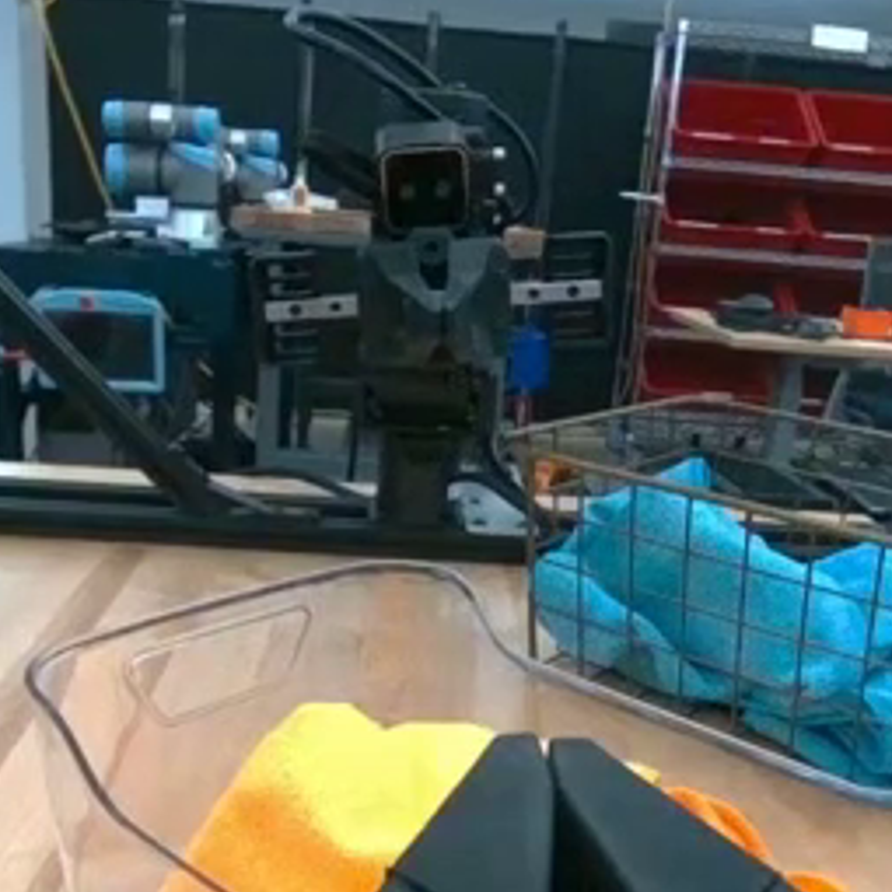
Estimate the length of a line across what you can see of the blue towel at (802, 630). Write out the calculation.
Actual size ≈ 9.5 cm
Edges: (759, 728), (839, 550)
Size in pixels = sqrt((839 - 759)^2 + (728 - 550)^2) = 195 px
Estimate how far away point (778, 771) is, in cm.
51.2
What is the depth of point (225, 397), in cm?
277.8
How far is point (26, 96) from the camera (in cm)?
422.8
